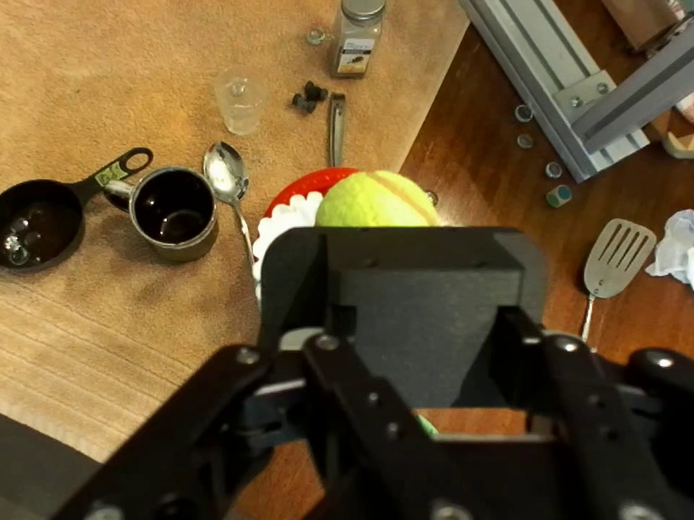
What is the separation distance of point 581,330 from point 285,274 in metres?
0.513

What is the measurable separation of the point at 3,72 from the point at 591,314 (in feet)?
2.223

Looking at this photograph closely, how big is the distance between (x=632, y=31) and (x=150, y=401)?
0.571m

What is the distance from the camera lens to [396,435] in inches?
3.46

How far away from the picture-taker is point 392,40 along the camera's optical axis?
629mm

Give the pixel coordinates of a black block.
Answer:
(427, 297)

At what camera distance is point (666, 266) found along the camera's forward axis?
62.0cm

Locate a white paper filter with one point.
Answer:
(286,217)

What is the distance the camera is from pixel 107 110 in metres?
0.544

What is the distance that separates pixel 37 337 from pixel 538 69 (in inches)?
23.47

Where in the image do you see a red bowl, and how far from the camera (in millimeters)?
(319,179), 457 millimeters

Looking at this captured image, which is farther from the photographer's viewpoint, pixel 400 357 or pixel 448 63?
pixel 448 63

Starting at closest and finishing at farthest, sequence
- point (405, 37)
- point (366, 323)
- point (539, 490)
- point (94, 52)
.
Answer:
point (539, 490) < point (366, 323) < point (94, 52) < point (405, 37)

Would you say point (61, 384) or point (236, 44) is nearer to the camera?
point (61, 384)

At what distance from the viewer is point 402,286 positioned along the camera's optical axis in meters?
0.145

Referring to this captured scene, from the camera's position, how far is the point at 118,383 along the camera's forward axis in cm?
48.0

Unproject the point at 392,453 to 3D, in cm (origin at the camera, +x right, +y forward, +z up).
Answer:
(0.7, 8.3, -3.0)

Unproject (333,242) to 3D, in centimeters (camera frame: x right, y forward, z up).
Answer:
(-0.4, 15.9, 0.5)

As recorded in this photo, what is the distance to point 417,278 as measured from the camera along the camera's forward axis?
14.5cm

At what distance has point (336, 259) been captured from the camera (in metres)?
0.149
